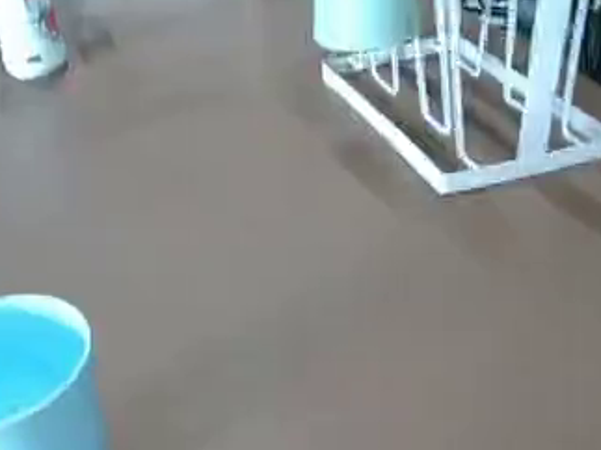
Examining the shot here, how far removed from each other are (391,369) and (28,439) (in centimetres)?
18.5

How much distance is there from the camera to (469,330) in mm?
388

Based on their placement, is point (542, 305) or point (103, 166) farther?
point (103, 166)

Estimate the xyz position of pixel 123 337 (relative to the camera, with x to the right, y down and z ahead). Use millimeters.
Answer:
(-100, 64, 396)

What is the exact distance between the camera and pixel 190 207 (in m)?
0.51

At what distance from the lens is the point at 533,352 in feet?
1.23

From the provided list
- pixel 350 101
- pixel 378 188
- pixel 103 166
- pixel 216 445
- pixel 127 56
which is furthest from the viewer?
pixel 127 56

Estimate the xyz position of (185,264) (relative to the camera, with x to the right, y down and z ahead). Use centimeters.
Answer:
(-7.3, 2.6, 45.0)

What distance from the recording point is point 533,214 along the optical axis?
1.551 ft

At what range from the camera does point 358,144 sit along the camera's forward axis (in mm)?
566

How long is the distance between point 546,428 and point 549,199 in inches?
7.58

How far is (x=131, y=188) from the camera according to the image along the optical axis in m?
0.53

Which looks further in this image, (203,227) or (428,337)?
(203,227)

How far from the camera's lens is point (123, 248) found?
0.47 meters

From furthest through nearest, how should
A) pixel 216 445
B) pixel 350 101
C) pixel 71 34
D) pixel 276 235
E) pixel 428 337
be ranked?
pixel 71 34, pixel 350 101, pixel 276 235, pixel 428 337, pixel 216 445

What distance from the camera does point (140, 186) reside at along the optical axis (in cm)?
53.6

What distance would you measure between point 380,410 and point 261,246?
0.498 ft

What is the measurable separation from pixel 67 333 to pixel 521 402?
213mm

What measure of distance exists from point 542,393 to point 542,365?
1.9 centimetres

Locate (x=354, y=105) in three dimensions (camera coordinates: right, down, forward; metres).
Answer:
(0.043, -0.097, 0.615)

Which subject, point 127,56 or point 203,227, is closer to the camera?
point 203,227

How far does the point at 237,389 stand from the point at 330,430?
0.05m

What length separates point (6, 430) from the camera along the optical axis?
249mm
